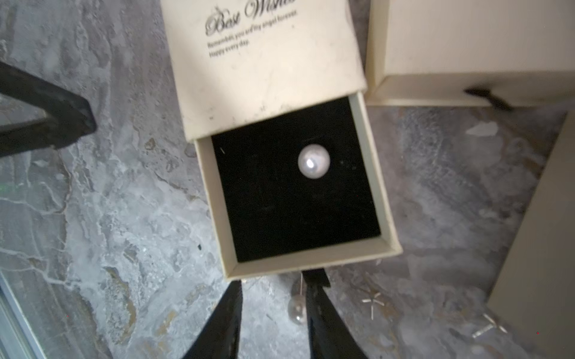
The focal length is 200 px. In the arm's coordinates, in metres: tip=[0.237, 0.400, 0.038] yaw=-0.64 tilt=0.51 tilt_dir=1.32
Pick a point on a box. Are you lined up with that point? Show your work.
Box: at (444, 46)
Spot straight below the gripper: (285, 269)
Gap right in the picture ≈ 0.061 m
Gap up in the picture ≈ 0.094 m
Picture right, in the arm's axes = (cos(yaw), sin(yaw)) = (cos(-0.64), sin(-0.64)) = (0.802, -0.597)
Picture up, in the arm's axes = (-sin(yaw), cos(yaw)) = (0.597, 0.802)
Move = gap right × picture right + gap up × picture up = 0.061 × (0.802, -0.597) + 0.094 × (0.597, 0.802) = (0.105, 0.039) m
New position = tip + move = (0.237, 0.400) + (0.105, 0.039) = (0.342, 0.439) m
Distance to move = √(0.105² + 0.039²) = 0.112 m
Lined up (within 0.02 m)? 0.112 ≥ 0.02, so no
